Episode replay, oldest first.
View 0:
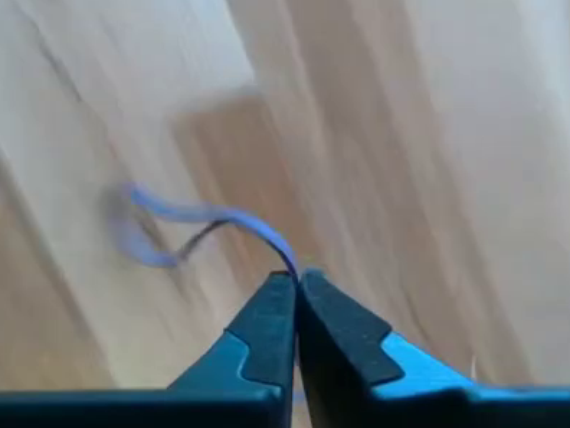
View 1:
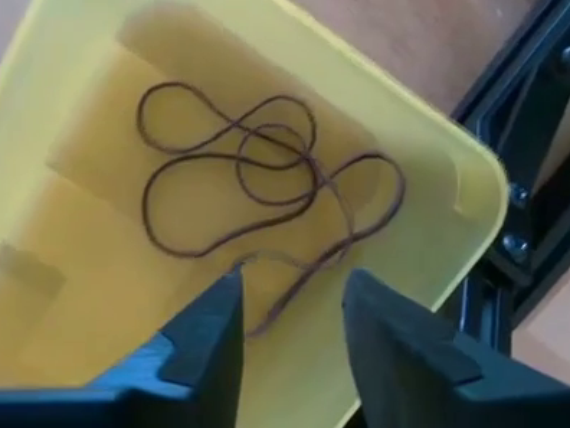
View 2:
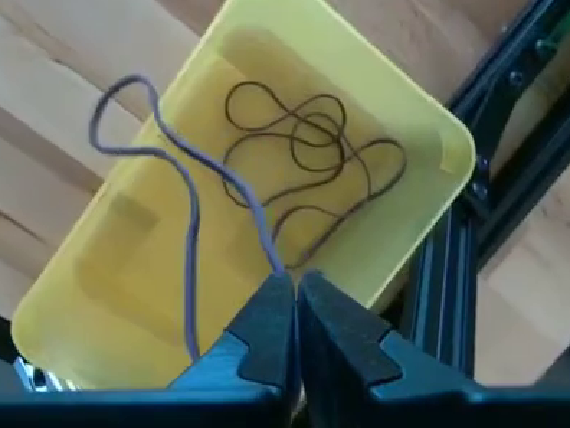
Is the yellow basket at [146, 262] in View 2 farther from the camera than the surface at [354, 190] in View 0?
yep

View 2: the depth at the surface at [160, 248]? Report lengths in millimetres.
~253 mm

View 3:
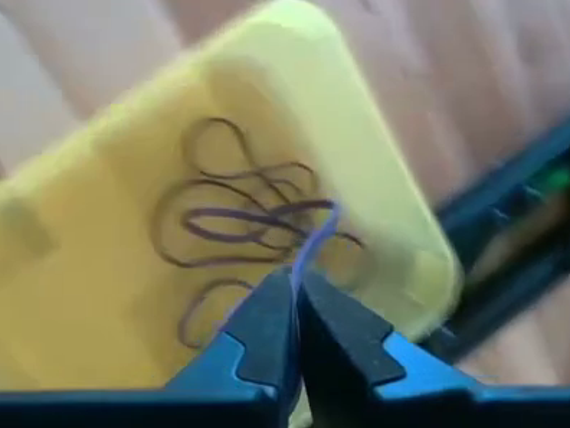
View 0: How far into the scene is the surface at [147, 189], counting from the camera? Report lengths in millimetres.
~153 mm

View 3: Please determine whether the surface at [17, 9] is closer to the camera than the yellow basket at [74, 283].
yep

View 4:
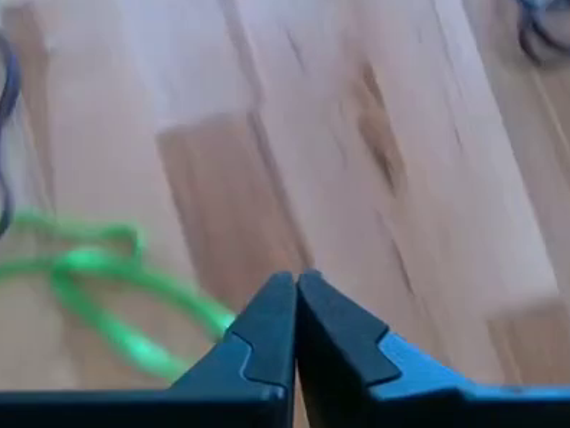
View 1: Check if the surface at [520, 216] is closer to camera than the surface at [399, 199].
yep

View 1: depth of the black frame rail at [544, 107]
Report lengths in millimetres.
~161 mm

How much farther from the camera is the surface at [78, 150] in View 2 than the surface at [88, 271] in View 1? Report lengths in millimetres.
50 mm

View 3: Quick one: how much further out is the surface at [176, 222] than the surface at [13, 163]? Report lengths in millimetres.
~27 mm

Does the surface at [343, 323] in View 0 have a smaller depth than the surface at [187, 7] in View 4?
yep

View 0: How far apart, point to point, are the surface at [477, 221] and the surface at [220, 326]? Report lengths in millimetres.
~96 mm

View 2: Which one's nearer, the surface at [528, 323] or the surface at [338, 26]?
the surface at [338, 26]

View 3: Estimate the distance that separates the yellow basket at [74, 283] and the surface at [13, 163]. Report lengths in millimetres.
~55 mm

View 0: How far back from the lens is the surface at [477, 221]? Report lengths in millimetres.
~165 mm

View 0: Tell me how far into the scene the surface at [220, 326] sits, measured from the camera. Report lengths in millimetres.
~164 mm

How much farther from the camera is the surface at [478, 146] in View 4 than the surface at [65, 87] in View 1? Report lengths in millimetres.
27 mm

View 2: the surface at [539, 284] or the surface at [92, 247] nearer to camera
the surface at [92, 247]

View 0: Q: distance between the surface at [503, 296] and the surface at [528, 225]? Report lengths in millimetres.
~26 mm

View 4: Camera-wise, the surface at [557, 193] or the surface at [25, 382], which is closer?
the surface at [25, 382]

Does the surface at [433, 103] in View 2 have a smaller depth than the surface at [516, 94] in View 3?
yep

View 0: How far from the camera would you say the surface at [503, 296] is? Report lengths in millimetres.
~171 mm

